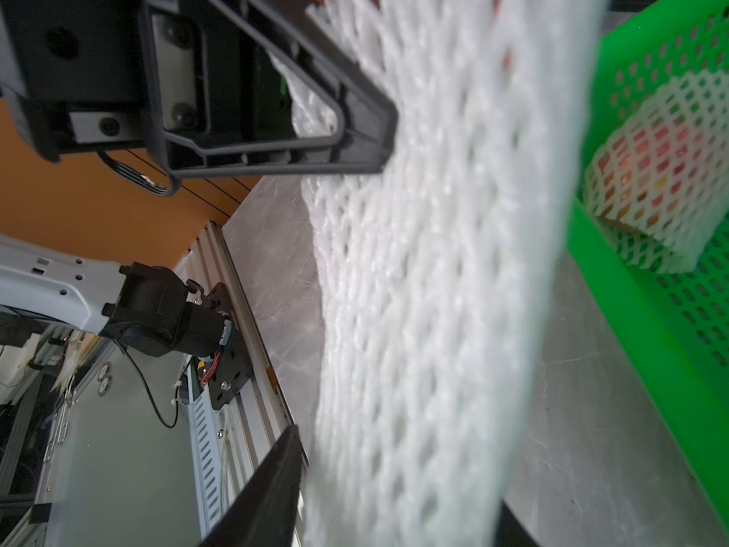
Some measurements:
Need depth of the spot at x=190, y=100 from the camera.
10.7 centimetres.
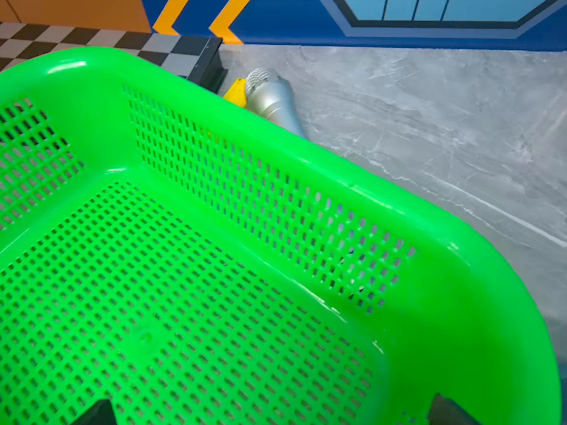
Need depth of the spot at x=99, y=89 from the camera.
26.5 centimetres.
